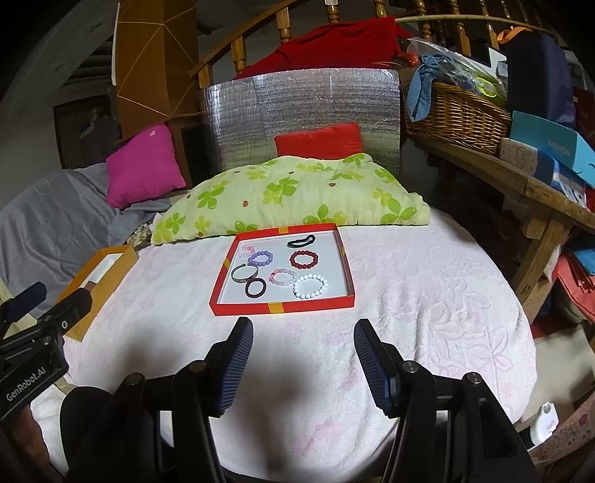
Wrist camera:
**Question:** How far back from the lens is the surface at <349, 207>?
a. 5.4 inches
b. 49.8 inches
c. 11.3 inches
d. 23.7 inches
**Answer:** d. 23.7 inches

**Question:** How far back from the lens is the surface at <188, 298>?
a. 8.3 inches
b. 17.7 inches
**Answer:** b. 17.7 inches

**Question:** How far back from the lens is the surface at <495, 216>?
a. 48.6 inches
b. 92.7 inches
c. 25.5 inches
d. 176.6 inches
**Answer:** c. 25.5 inches

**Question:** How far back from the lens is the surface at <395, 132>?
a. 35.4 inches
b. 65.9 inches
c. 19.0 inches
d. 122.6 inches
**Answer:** a. 35.4 inches

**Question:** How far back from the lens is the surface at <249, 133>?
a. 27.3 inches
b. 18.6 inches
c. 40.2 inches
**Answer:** c. 40.2 inches

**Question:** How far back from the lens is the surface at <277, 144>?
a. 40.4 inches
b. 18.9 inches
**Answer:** a. 40.4 inches

